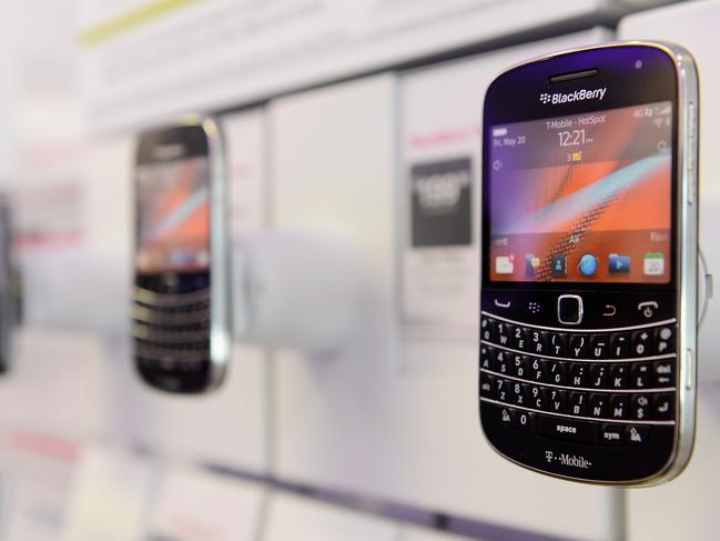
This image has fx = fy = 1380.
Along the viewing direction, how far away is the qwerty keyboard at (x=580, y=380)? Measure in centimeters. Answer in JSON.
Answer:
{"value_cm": 36.5}
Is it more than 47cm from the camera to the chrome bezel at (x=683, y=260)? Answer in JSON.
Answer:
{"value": false}
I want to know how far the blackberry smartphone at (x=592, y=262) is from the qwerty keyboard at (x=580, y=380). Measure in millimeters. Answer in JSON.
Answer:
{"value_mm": 32}
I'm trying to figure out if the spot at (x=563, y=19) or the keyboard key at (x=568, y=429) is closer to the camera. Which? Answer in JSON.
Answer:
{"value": "keyboard key at (x=568, y=429)"}
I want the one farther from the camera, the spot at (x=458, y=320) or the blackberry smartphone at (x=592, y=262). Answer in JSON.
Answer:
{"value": "spot at (x=458, y=320)"}
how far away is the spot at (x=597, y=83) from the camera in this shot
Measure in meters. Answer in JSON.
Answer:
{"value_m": 0.375}
